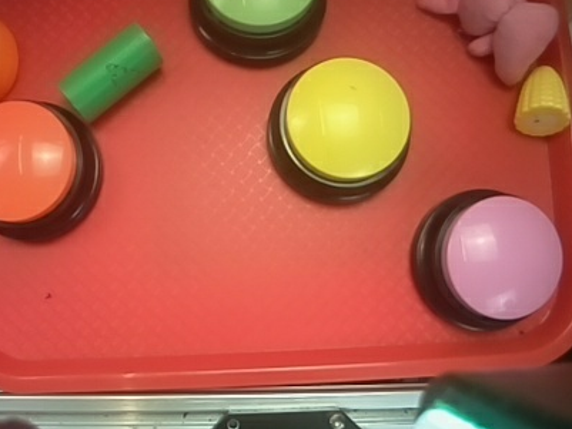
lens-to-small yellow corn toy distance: 28 cm
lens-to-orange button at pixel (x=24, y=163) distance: 26 cm
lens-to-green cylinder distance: 27 cm
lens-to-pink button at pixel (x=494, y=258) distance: 27 cm
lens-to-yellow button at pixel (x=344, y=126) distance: 27 cm
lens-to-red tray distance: 30 cm
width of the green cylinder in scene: 3 cm
